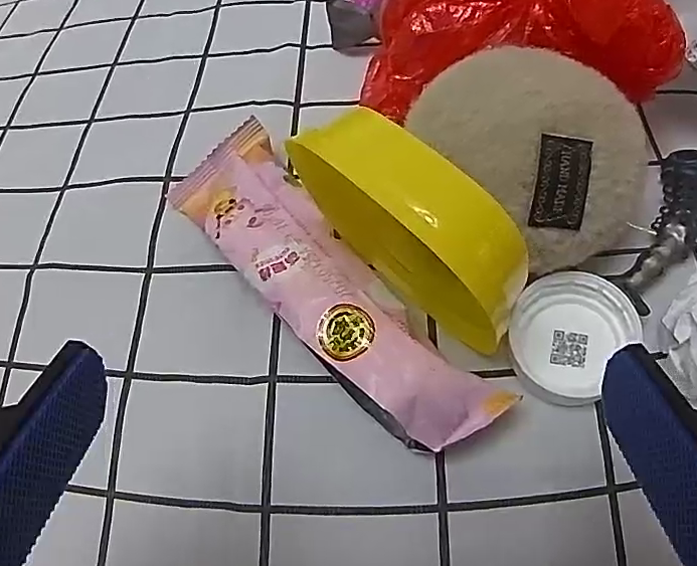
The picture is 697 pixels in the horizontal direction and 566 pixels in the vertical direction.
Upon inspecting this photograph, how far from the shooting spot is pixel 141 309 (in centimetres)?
19.6

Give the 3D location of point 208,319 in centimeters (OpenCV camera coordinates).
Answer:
(-4.4, 1.2, 19.3)

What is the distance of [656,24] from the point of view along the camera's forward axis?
15.9 centimetres

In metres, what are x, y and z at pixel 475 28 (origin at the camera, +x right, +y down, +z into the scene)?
(0.040, -0.079, 0.178)

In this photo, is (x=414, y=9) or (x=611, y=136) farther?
(x=414, y=9)

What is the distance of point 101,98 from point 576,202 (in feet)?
0.687

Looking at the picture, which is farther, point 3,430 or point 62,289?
point 62,289

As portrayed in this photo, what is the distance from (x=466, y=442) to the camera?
166 millimetres

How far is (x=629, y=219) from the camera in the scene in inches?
6.54

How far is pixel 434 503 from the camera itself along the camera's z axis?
158 mm

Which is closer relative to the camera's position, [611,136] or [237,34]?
[611,136]

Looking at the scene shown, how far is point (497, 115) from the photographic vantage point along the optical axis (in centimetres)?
15.2

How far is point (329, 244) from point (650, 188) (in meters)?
0.120

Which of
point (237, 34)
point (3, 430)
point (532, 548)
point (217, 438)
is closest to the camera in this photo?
point (3, 430)

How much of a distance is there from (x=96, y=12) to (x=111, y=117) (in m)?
0.095

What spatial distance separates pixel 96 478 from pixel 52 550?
2.7 cm

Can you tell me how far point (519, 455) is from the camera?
0.163 m

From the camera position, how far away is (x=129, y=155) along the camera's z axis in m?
0.233

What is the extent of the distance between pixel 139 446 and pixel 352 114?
0.113m

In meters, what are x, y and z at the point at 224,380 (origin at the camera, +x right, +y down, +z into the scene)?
(-0.037, 0.030, 0.182)

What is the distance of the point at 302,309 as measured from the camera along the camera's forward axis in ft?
0.550

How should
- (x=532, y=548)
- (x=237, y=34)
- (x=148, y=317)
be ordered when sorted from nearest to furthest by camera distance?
(x=532, y=548) → (x=148, y=317) → (x=237, y=34)
